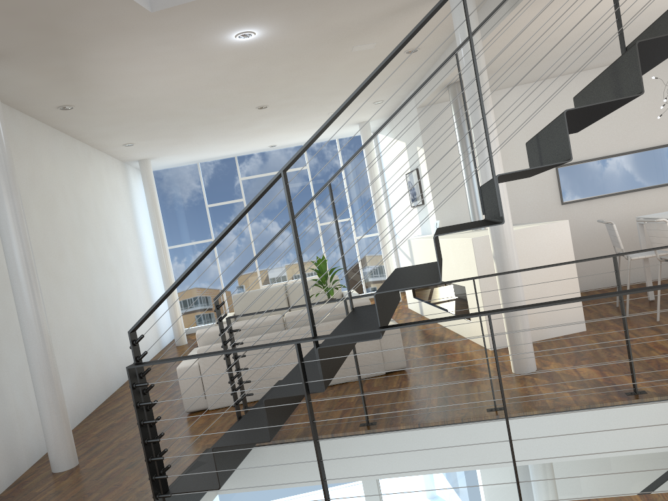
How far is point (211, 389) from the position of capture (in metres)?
4.05

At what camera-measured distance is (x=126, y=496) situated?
2796 mm

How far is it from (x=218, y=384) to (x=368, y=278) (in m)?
4.85

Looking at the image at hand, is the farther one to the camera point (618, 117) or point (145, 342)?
point (145, 342)

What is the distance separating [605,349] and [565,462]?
778 mm

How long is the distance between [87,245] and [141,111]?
1334 mm

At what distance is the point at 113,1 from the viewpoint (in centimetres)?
289

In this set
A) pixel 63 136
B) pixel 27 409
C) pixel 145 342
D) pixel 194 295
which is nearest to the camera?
pixel 27 409

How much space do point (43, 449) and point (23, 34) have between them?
8.26 feet

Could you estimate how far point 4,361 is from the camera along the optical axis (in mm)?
3471

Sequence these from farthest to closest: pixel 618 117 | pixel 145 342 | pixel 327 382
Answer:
pixel 145 342 > pixel 618 117 > pixel 327 382

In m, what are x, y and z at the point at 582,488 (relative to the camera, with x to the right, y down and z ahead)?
(1.61, 1.45, 3.76)

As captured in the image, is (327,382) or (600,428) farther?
(600,428)

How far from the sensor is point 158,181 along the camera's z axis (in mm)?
8323

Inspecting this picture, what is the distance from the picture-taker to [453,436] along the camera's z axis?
3.01m

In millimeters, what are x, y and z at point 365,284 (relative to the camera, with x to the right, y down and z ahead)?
(474, 286, 8670)

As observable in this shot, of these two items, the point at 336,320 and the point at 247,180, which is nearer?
the point at 336,320

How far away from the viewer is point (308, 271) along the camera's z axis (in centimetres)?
858

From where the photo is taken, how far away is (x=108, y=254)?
590 centimetres

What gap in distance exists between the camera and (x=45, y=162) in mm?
4706

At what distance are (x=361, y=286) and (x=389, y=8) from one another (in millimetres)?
5349

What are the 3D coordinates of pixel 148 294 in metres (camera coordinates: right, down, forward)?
(-2.31, 0.36, 7.21)

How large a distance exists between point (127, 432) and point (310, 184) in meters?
5.27
